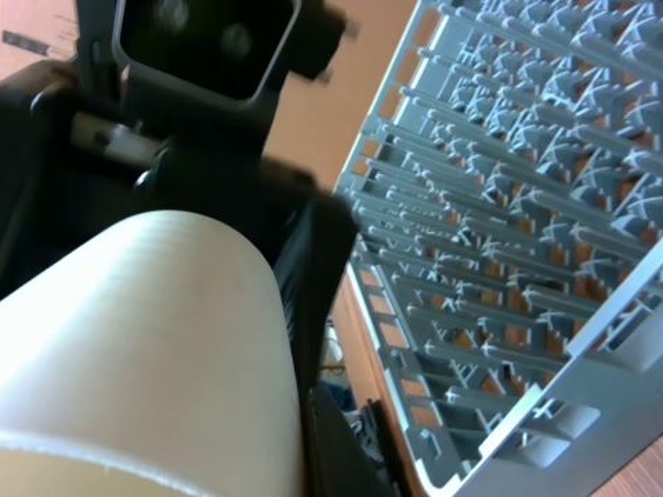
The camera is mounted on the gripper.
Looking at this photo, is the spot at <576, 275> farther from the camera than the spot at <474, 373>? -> no
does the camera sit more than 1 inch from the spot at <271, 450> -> yes
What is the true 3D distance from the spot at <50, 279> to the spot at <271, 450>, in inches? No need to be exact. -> 2
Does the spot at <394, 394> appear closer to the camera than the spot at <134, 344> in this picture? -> no
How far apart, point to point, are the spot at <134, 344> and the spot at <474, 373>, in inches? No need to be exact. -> 17
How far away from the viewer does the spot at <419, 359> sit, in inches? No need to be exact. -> 19
